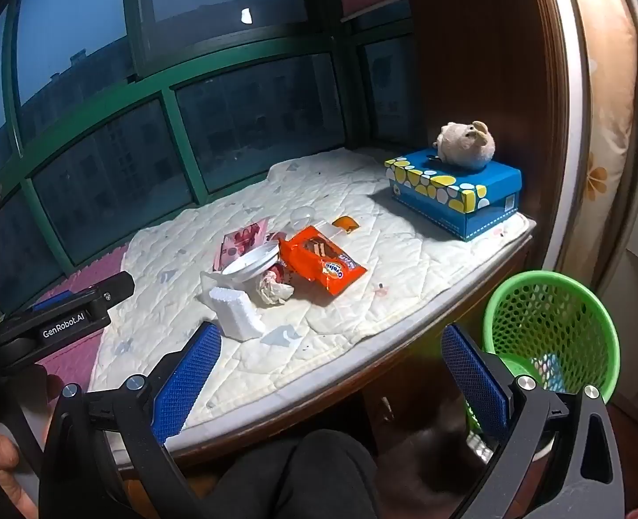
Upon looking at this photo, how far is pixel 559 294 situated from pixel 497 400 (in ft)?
1.527

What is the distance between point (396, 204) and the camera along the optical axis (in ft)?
1.743

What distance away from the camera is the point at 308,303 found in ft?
1.207

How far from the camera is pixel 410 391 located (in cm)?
42.1

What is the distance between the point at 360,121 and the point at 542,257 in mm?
790

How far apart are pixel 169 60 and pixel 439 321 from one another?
935 mm

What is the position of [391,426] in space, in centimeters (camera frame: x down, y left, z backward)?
(36.4, -15.2, -49.3)

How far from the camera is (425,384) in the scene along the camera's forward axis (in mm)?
441

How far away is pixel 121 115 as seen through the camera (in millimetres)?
590

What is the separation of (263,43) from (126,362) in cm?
91.4

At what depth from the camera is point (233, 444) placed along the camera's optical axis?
25.6 centimetres

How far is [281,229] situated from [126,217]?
616 millimetres

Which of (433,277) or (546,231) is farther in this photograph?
(546,231)

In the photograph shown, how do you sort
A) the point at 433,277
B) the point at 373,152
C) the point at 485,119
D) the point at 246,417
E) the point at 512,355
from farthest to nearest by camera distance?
the point at 373,152
the point at 512,355
the point at 485,119
the point at 433,277
the point at 246,417

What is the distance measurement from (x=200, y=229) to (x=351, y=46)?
2.642 ft

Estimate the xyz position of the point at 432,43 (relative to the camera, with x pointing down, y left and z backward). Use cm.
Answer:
(-44.0, -22.7, -38.7)

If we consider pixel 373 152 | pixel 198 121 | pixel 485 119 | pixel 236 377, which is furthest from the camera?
pixel 373 152

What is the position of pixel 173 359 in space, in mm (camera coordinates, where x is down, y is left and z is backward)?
(37, 53, -84)

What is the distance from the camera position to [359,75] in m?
0.823

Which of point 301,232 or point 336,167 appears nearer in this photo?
point 301,232

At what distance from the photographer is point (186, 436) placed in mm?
233

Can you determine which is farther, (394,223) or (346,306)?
(394,223)

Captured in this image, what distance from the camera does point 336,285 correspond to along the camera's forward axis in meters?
0.348
